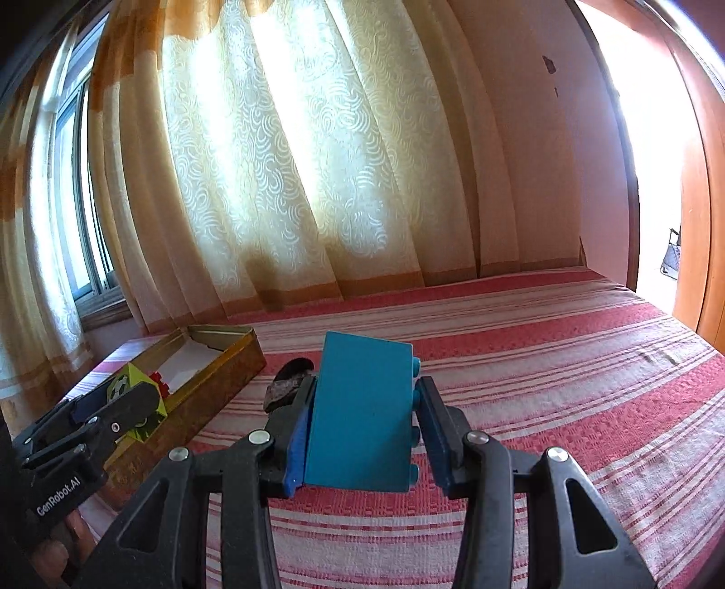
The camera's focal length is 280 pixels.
How far off is point <419, 93> from whoever took this picture?

Somewhere near 0.348 meters.

Find which of point <319, 282> and point <313, 329> lies farther from the camera.

The more distant is point <319, 282>.

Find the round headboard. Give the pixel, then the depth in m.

I'd need a view that shows the round headboard, and this one doesn't.

